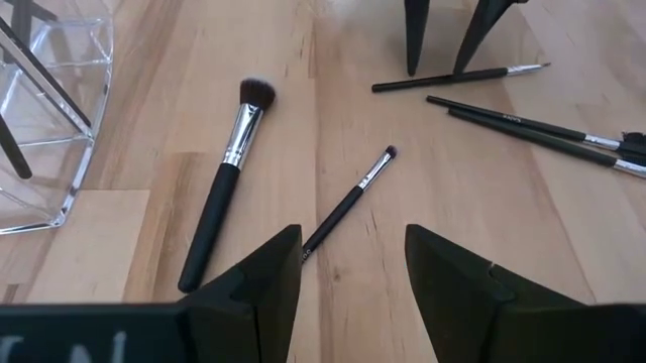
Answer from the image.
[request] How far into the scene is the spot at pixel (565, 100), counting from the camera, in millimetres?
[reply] 232
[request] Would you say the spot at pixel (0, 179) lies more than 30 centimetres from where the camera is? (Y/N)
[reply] N
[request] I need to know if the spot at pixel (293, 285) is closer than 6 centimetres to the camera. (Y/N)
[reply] N
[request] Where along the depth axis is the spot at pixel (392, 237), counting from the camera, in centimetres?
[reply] 17.2
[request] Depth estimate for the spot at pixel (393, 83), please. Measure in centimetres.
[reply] 22.8
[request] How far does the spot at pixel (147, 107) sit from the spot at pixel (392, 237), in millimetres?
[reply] 175
